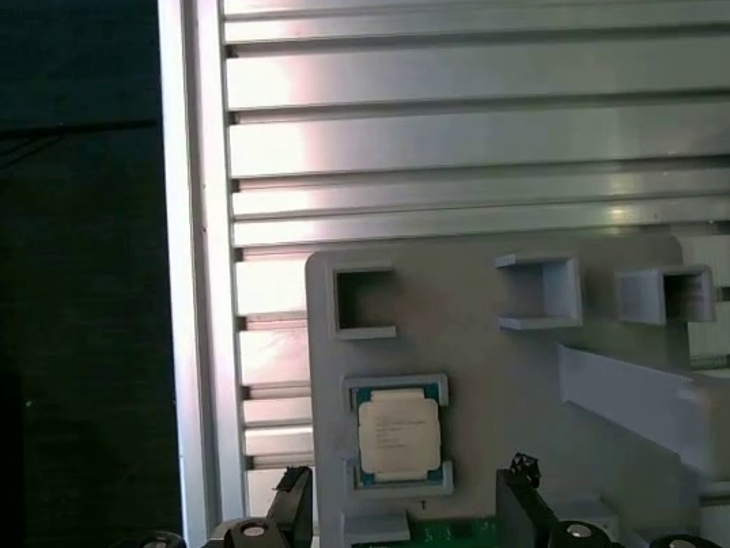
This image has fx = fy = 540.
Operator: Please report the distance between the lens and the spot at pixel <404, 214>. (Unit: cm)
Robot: 31.3
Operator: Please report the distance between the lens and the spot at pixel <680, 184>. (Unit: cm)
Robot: 31.4
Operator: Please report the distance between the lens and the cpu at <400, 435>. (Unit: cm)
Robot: 28.6
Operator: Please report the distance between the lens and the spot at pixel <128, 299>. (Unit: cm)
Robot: 113.8
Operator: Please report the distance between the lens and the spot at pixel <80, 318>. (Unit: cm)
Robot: 113.7
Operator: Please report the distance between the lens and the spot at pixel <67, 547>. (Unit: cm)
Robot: 111.4
